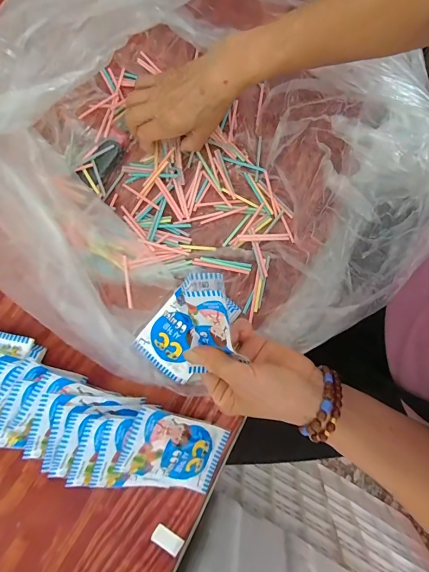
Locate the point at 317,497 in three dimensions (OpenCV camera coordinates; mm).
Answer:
(245, 463, 835)

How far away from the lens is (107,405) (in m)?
0.400

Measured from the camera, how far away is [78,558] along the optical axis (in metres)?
0.435

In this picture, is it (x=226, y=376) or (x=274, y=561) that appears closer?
(x=226, y=376)

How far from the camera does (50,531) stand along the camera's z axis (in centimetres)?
43.3

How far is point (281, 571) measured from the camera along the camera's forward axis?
1.713ft

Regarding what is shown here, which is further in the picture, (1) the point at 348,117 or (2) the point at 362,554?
(2) the point at 362,554

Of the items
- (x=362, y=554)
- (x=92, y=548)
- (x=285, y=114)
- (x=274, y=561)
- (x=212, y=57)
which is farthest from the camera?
(x=362, y=554)

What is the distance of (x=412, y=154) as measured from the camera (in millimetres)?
318

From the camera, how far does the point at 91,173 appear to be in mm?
394

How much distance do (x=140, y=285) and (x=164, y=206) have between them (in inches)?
3.88

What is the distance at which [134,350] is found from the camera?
397 mm

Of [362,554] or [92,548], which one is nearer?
[92,548]

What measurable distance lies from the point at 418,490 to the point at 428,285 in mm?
195

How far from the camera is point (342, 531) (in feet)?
2.551

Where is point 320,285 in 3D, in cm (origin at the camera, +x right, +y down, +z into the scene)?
(11.4, -0.4, 33.8)

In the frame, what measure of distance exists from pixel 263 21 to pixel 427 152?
0.863 ft

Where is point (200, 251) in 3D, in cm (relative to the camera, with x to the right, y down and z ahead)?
(-1.5, -4.7, 39.6)

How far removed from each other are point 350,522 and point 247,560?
1.410 ft

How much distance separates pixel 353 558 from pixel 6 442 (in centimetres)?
67.9

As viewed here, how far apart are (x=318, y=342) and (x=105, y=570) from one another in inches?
12.81

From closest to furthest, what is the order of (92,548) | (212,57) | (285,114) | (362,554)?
(212,57), (285,114), (92,548), (362,554)

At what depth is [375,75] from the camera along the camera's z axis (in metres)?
0.311
